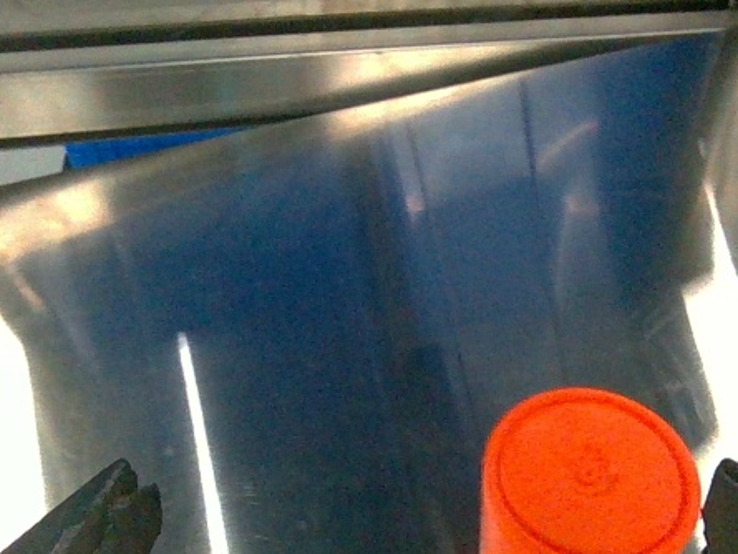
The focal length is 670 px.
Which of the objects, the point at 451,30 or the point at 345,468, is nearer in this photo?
the point at 345,468

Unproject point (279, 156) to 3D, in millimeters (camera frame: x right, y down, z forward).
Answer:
(-54, -72, 410)

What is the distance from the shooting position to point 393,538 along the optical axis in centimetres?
22.6

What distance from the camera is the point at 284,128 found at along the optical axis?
431 mm

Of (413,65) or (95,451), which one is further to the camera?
(413,65)

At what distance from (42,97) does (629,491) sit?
15.93 inches

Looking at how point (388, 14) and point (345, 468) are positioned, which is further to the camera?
point (388, 14)

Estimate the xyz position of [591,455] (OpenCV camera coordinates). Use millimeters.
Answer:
(52, 42, 152)

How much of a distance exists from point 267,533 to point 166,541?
0.123 ft

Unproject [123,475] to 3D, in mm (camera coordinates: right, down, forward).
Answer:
(-34, 28, 90)

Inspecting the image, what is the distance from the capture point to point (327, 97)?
45.4cm

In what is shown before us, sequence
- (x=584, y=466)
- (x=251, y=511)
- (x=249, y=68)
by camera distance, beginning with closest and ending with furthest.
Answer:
(x=584, y=466)
(x=251, y=511)
(x=249, y=68)

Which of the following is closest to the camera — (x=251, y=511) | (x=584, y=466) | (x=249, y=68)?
(x=584, y=466)

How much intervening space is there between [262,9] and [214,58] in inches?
2.16

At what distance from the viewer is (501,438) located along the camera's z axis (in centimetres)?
15.9

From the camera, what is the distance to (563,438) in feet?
0.514

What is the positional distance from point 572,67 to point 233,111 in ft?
0.736

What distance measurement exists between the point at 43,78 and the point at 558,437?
38.1 cm

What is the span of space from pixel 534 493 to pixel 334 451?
0.392ft

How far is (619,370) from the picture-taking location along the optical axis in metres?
0.273

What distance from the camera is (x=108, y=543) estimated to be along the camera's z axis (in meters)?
0.082

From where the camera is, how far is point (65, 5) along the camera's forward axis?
43.0cm

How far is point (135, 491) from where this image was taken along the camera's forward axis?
0.302 ft
